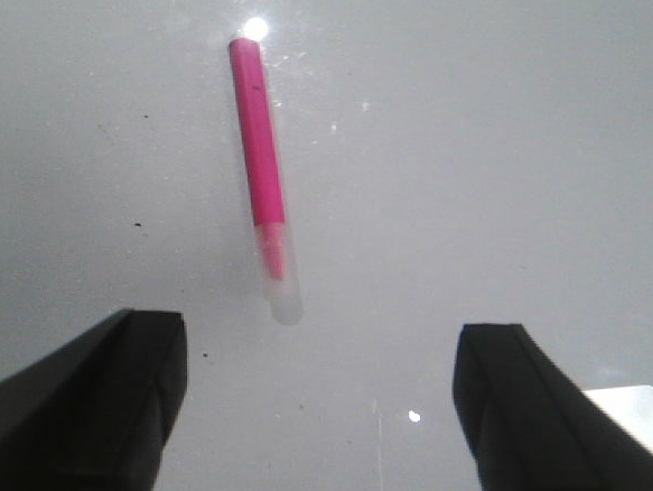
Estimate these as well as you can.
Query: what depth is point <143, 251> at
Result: 276mm
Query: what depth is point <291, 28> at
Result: 289mm
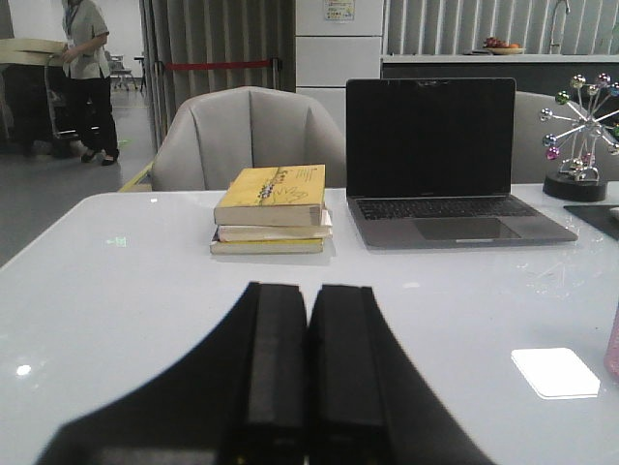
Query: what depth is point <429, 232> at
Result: 690mm
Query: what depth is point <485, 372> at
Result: 414mm
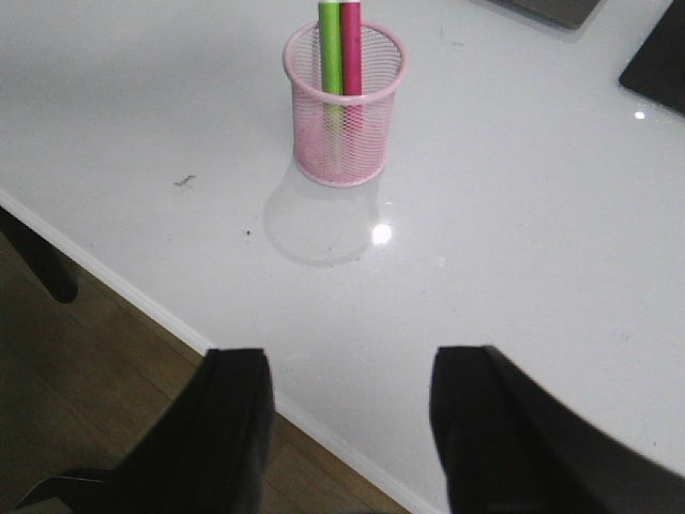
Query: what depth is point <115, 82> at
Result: 493mm
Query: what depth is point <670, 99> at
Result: 509mm
